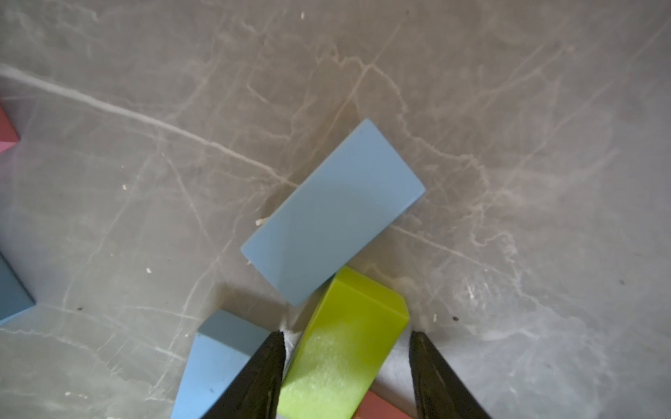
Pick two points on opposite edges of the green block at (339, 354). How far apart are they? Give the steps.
True size ≈ 2.9 cm
Edges: (303, 334), (376, 375)
Apparent size = √((376 - 303)² + (375 - 334)²) = 84 px
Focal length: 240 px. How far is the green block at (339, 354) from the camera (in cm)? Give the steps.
Distance from the camera = focal length · true size / apparent size = 240 · 2.9 / 84 = 8.3 cm
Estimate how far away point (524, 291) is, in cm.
9.4
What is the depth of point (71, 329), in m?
0.114
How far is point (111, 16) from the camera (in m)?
0.087
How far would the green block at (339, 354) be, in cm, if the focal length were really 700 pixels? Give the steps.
Distance from the camera = focal length · true size / apparent size = 700 · 2.9 / 84 = 24.2 cm
